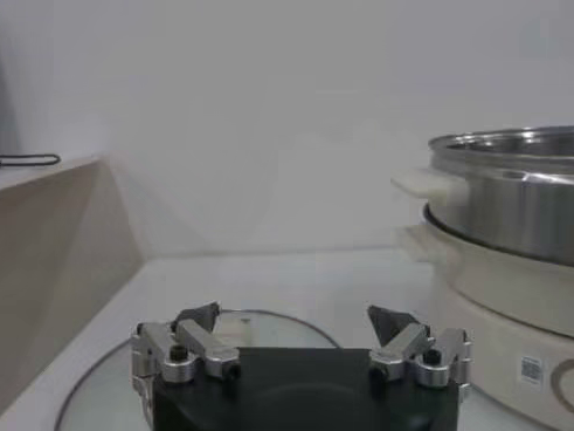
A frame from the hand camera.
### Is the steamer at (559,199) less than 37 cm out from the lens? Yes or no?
yes

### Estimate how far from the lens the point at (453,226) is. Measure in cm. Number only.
35.1

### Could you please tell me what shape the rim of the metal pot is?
The rim of the metal pot is round.

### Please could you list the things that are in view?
In view are a cream and silver cooking appliance, a clear glass lid, a white surface and wall, a thin dark object on a ledge at the left, and the black and silver gripper.

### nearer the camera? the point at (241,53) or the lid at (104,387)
lid at (104,387)

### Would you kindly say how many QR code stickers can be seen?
There is one QR code sticker in view.

